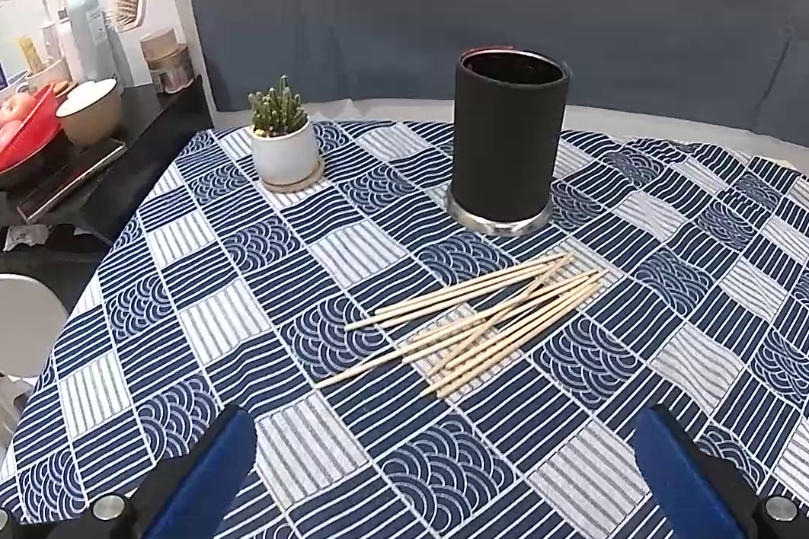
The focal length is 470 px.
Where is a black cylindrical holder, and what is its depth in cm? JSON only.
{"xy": [509, 140], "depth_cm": 40.4}
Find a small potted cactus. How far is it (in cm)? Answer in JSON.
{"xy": [282, 140], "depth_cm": 47.1}
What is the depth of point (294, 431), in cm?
32.1
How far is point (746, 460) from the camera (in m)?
0.295
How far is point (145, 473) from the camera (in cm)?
28.4
